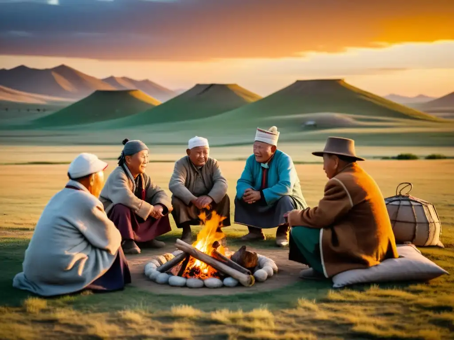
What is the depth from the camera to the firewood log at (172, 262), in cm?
595.7
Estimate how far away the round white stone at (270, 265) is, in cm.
610.9
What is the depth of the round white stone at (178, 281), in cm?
562.5
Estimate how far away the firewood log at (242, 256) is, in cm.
590.6
